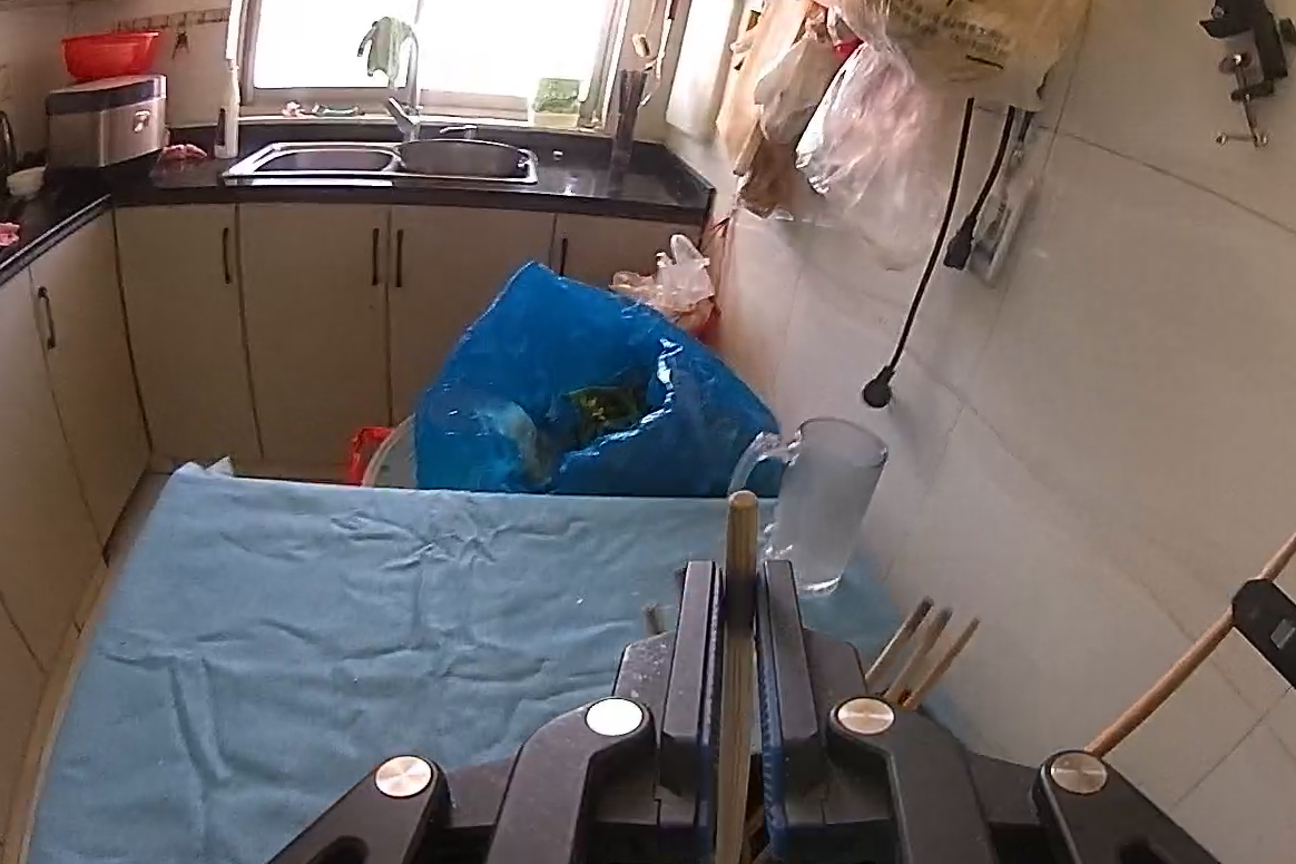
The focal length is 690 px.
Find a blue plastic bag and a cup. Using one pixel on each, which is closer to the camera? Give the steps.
Blue plastic bag: pixel (569, 385), depth ≈ 90.3 cm
Cup: pixel (830, 460), depth ≈ 55.8 cm
Comparison: 55.8 < 90.3
Closer to the camera: cup
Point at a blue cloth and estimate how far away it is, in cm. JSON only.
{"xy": [285, 636], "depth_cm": 41.8}
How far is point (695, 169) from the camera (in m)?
1.625
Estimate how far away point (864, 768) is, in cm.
7.2
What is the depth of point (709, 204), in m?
1.501
